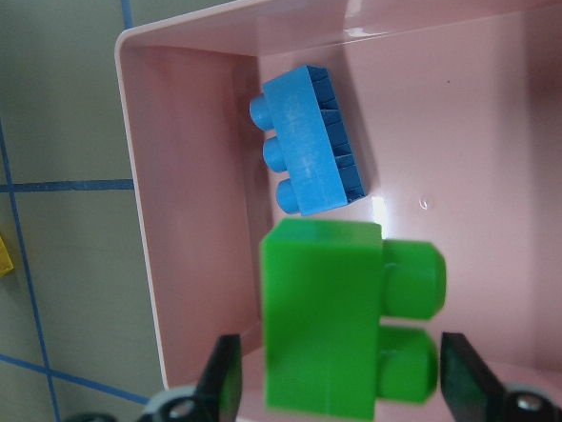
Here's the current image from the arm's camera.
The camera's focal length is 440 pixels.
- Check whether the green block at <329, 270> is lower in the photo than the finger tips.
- No
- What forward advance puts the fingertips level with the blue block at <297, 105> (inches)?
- 5.7 inches
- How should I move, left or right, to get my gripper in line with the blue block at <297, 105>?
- Left
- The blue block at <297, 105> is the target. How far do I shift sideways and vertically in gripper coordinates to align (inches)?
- 0.7 inches to the left, 4.0 inches up
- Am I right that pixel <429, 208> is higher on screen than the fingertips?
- Yes
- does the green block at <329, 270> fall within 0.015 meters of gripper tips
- No
